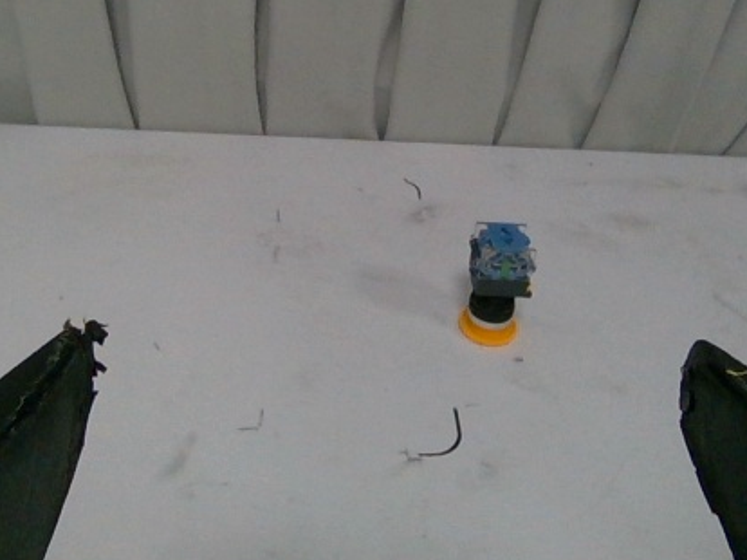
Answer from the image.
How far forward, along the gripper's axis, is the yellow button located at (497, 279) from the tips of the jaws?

About 28cm

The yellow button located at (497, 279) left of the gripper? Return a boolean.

False

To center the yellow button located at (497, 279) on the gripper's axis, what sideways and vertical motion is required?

10cm right / 21cm down

